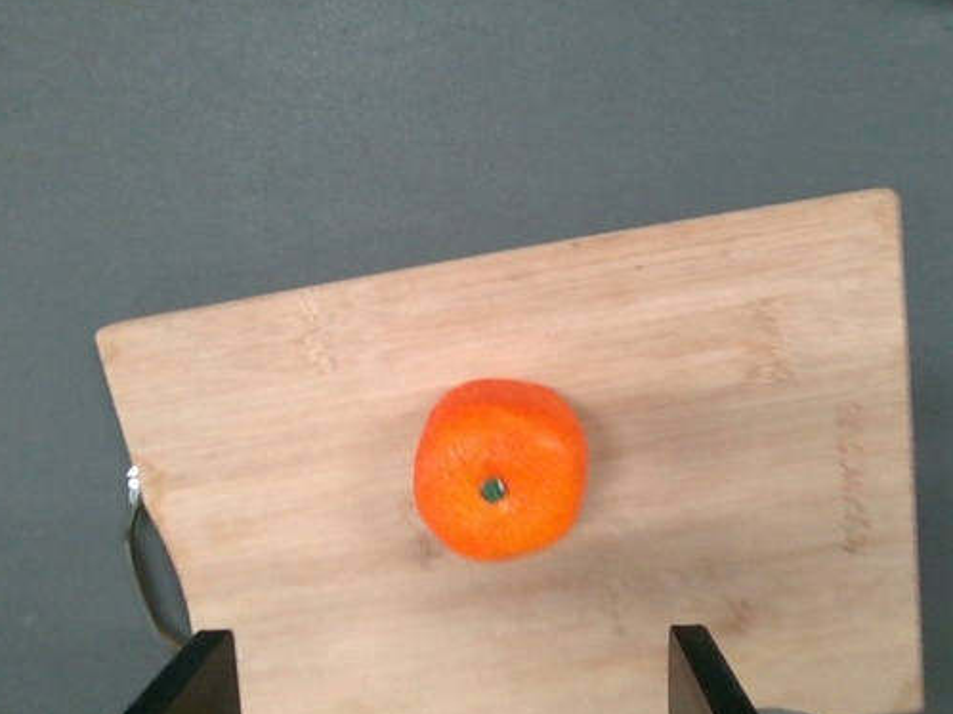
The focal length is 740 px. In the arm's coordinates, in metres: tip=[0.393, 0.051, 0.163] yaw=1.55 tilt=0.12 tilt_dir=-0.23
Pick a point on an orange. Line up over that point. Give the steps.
Orange: pixel (503, 459)
Going straight down, the gripper lands at: (480, 513)
Offset right in the picture ≈ 0.009 m
Offset up in the picture ≈ 0.019 m
Picture right, in the arm's axes = (cos(yaw), sin(yaw)) = (cos(1.55), sin(1.55)) = (0.021, 1.000)
Picture up, in the arm's axes = (-sin(yaw), cos(yaw)) = (-1.000, 0.021)
Move = offset right × picture right + offset up × picture up = 0.009 × (0.021, 1.000) + 0.019 × (-1.000, 0.021) = (-0.019, 0.009) m
Target = tip + move = (0.393, 0.051) + (-0.019, 0.009) = (0.374, 0.060) m
Distance to move = √((-0.019)² + 0.009²) = 0.021 m
Lined up before moving (within 0.02 m)? 0.021 ≥ 0.02, so no
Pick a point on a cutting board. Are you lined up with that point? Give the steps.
Cutting board: pixel (728, 350)
Going straight down, the gripper lands at: (480, 513)
Offset right in the picture ≈ 0.100 m
Offset up in the picture ≈ 0.049 m
Picture right, in the arm's axes = (cos(yaw), sin(yaw)) = (cos(1.55), sin(1.55)) = (0.021, 1.000)
Picture up, in the arm's axes = (-sin(yaw), cos(yaw)) = (-1.000, 0.021)
Move = offset right × picture right + offset up × picture up = 0.100 × (0.021, 1.000) + 0.049 × (-1.000, 0.021) = (-0.047, 0.101) m
Target = tip + move = (0.393, 0.051) + (-0.047, 0.101) = (0.346, 0.152) m
Distance to move = √((-0.047)² + 0.101²) = 0.111 m
Lined up (within 0.02 m)? 0.111 ≥ 0.02, so no
